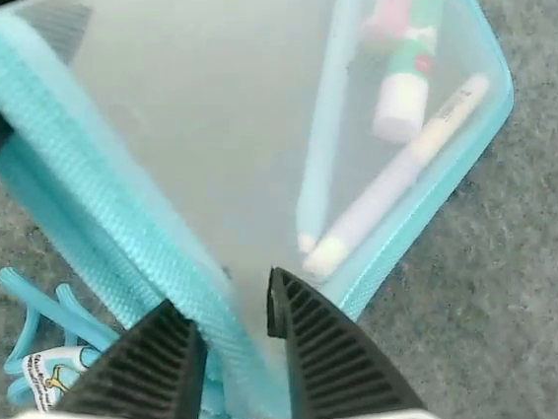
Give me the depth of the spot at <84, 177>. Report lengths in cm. The depth is 9.6 cm.
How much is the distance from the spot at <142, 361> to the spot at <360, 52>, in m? Around 0.161 m.
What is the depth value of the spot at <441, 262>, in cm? It's 22.4 cm away.
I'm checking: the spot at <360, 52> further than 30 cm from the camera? No
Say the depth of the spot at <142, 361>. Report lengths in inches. It's 3.5 in away.
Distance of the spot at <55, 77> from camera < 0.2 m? Yes
